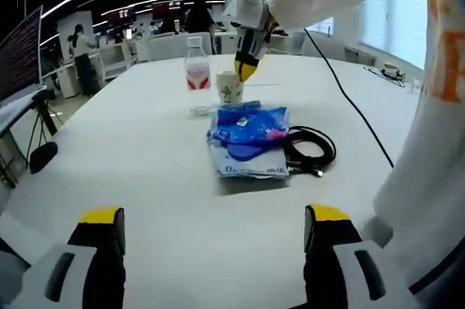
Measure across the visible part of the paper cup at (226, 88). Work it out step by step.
Real size ~ 5.9 cm
Edge pixels: (217, 88), (243, 88)
Apparent size = 243 - 217 = 26 px
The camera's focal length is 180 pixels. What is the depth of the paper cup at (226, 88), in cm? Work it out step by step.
Distance from the camera = focal length * real size / apparent size = 180 * 5.9 / 26 = 40.8 cm
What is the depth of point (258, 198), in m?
0.223
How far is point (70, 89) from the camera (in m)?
2.968
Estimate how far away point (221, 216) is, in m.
0.205
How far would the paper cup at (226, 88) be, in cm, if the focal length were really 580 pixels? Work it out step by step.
Distance from the camera = focal length * real size / apparent size = 580 * 5.9 / 26 = 131.6 cm
